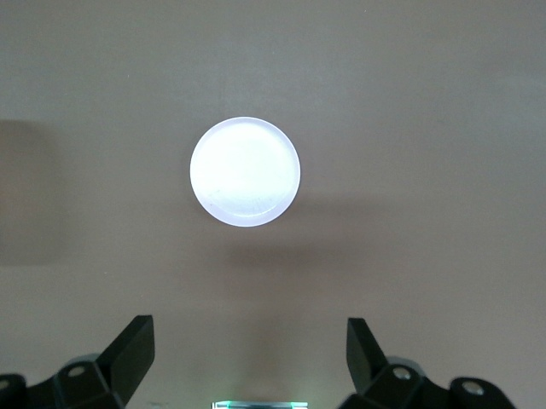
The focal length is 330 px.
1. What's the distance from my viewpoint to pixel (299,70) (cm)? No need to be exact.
Approximately 54 centimetres
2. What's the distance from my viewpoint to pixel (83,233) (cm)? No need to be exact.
Approximately 59 centimetres
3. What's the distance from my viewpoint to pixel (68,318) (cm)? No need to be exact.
Approximately 62 centimetres
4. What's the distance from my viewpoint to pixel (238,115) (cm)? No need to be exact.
Approximately 55 centimetres
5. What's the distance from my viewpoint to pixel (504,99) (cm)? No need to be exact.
Approximately 55 centimetres
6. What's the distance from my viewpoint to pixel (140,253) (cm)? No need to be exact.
Approximately 60 centimetres
